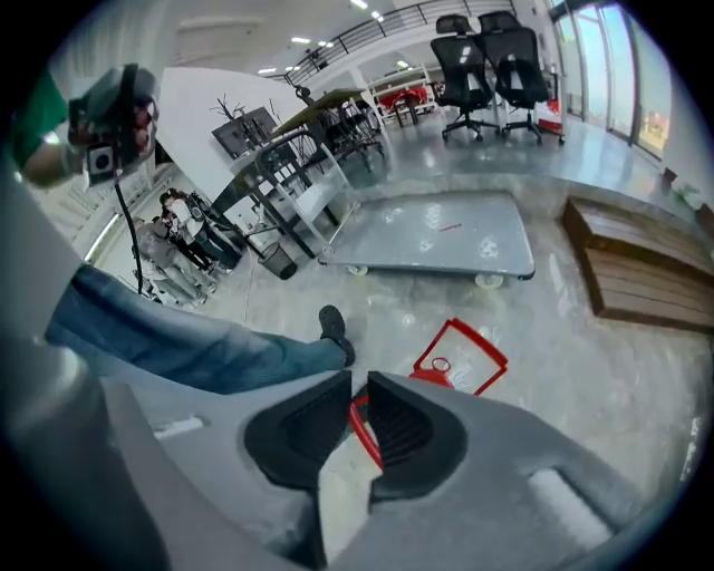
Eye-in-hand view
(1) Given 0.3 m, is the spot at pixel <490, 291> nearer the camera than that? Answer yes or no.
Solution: no
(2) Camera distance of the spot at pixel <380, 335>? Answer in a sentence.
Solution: The distance between the lens and the spot at pixel <380, 335> is 0.80 m.
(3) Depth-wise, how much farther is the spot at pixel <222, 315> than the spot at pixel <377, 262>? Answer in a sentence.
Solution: Measured from the camera, the spot at pixel <222, 315> sits behind the spot at pixel <377, 262> by 0.83 m.
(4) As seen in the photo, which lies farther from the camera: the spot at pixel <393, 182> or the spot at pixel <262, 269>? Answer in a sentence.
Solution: As for the spot at pixel <393, 182> and the spot at pixel <262, 269>, the farther away is the spot at pixel <262, 269>.
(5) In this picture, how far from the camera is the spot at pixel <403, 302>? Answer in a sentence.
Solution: The spot at pixel <403, 302> appears at a camera distance of 0.84 m.
